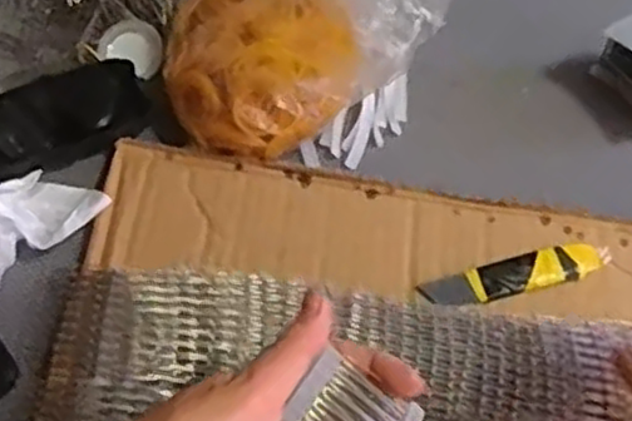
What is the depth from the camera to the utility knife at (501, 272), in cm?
47.3
